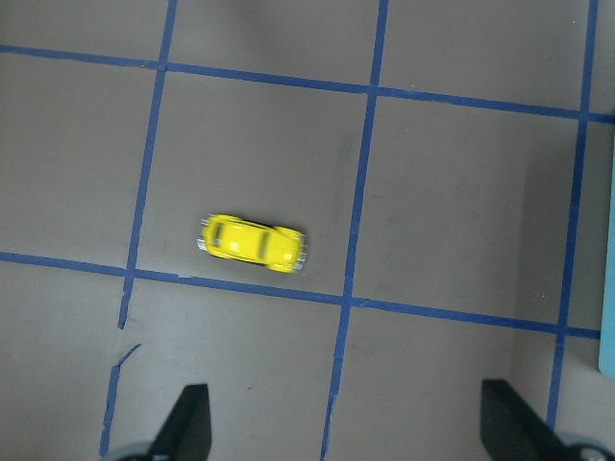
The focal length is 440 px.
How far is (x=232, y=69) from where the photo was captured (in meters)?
0.507

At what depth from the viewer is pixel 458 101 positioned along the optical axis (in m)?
0.499

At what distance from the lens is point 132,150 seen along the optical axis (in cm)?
50.6

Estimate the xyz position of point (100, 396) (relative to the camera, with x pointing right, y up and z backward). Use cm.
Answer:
(-23.9, -18.9, -49.6)

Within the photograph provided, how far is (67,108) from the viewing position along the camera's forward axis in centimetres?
51.0

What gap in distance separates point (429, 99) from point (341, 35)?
12.4 centimetres

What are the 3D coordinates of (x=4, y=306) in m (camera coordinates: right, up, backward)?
(-0.352, -0.090, -0.503)

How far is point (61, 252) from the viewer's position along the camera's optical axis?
0.504m

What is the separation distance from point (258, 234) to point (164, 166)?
0.138 m

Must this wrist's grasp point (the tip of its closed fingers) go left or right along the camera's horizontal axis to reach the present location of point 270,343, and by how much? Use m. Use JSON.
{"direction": "left", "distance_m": 0.058}

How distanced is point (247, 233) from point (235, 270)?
0.050 metres

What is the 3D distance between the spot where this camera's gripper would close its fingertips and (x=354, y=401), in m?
0.356

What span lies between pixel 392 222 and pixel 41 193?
1.314 ft

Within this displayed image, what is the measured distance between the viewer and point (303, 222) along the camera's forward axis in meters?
0.499

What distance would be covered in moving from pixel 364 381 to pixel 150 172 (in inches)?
13.23

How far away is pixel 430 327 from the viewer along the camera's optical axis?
490 mm

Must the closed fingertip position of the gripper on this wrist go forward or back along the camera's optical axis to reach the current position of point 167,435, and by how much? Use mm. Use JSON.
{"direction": "back", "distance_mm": 47}

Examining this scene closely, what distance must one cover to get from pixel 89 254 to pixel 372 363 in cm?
34.1

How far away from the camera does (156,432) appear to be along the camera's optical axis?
0.493 m

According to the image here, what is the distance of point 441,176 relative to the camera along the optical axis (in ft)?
1.627

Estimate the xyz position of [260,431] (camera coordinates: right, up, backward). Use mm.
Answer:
(-58, -226, -490)

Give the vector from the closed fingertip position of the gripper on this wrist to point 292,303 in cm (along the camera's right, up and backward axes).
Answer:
(-3.4, -2.4, -33.6)
